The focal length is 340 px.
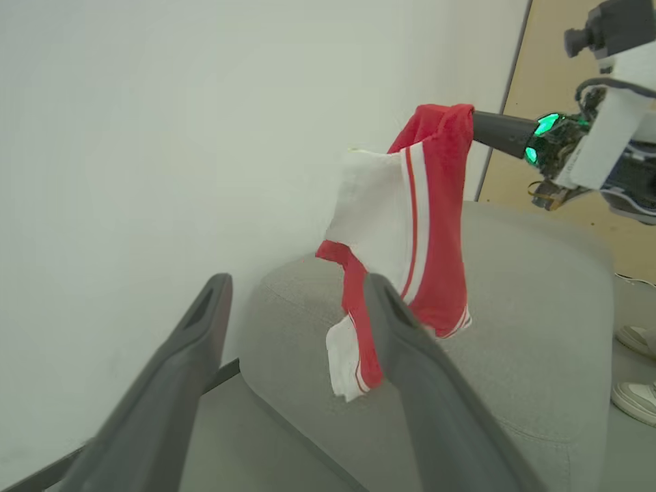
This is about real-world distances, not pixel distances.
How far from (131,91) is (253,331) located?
420 millimetres

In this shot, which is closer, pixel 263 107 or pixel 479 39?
pixel 263 107

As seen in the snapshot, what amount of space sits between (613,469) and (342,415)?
2.162ft

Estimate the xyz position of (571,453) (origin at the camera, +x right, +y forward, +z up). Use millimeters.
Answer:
(261, 368, -223)

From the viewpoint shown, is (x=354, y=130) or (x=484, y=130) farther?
(x=354, y=130)

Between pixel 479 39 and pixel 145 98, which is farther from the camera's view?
pixel 479 39

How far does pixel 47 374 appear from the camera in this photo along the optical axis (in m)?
0.47

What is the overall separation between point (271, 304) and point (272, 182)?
0.27 metres

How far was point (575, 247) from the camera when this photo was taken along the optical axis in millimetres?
935

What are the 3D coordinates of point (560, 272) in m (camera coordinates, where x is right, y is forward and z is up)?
(0.498, 0.743, -0.056)

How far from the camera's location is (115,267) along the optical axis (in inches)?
19.75

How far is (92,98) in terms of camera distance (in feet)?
1.32

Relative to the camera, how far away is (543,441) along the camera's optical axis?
1.220 ft

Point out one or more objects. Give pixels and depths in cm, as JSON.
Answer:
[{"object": "hanging garment", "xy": [434, 225], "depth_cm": 26.1}, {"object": "seat", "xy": [542, 294], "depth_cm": 62.0}]

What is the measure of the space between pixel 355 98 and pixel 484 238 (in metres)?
0.49

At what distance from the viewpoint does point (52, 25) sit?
0.35m

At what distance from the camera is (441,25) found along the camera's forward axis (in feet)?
3.45

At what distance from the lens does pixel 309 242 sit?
0.89 m
